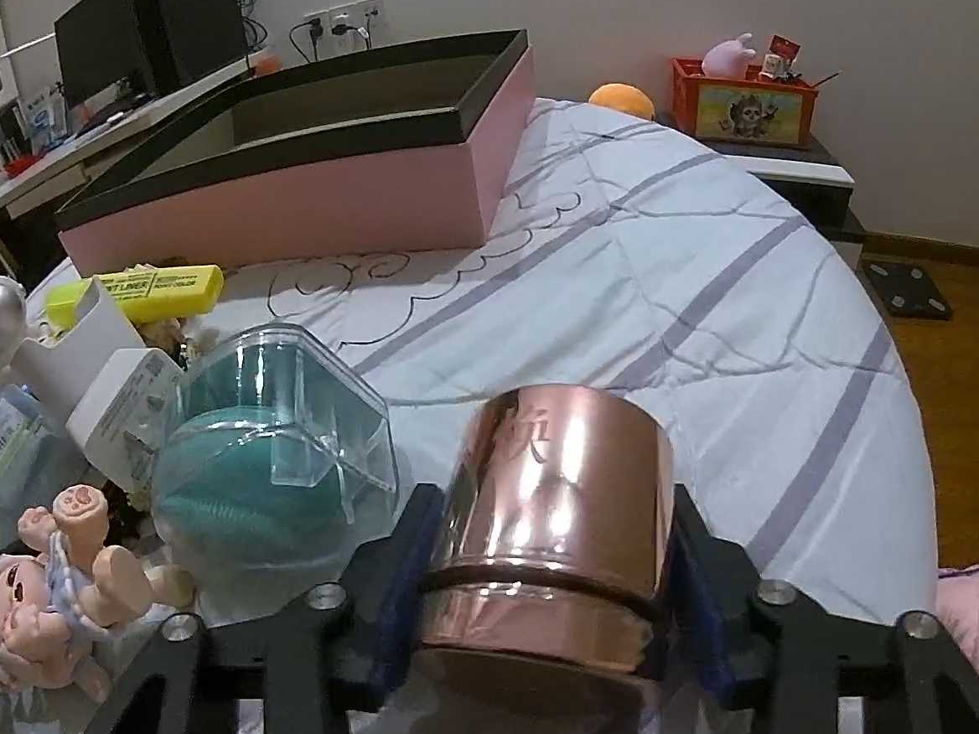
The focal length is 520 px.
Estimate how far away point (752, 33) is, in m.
1.040
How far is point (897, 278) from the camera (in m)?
1.292
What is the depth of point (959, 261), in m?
1.377
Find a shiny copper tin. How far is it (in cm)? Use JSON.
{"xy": [557, 498], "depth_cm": 8.1}
